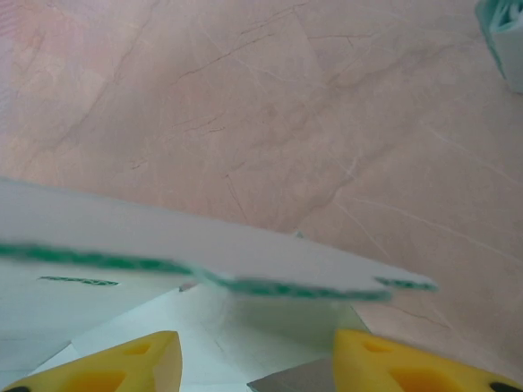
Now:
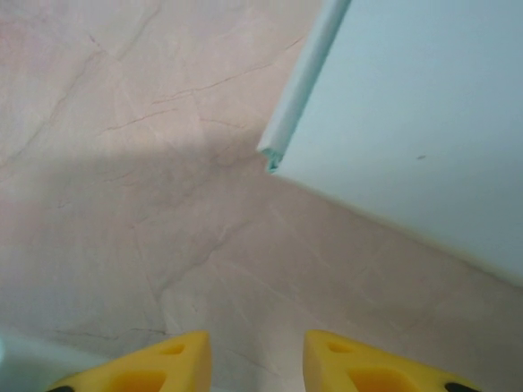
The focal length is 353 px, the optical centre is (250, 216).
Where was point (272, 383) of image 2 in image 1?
[441, 336]
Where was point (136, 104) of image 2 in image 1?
[219, 39]
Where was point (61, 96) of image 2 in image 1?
[125, 50]
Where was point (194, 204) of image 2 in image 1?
[309, 137]
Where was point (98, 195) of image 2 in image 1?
[179, 148]
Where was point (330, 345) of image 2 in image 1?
on the gripper
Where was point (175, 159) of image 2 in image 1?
[278, 90]
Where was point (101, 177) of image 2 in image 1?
[182, 128]
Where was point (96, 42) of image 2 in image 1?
out of view
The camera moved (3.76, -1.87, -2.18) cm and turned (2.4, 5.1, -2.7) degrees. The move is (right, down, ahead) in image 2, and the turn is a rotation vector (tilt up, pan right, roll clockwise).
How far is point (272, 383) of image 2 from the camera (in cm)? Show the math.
In image 1: (441, 336)
Lens distortion: small
Without the rotation = (441, 336) rotated by (-2.4, -5.1, 2.7) degrees = (399, 355)
Parallax in x = 399 - 272 = 127 px
Pixels from centre = 399 - 250 = 149 px
Depth = (focal length · move right - pixels from centre · move ahead) / parallax = (353 · 3.76 - 149 · (-2.18)) / 127 = (1327.28 - (-324.82)) / 127 = 1652.1 / 127 = 13.0 cm
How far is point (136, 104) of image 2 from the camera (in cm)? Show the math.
In image 1: (219, 39)
Lens distortion: small
Without the rotation = (219, 39) rotated by (-2.4, -5.1, 2.7) degrees = (196, 53)
Parallax in x = 196 - 136 = 60 px
Pixels from centre = 196 - 250 = -54 px
Depth = (focal length · move right - pixels from centre · move ahead) / parallax = (353 · 3.76 - (-54) · (-2.18)) / 60 = (1327.28 - 117.72) / 60 = 1209.56 / 60 = 20.2 cm
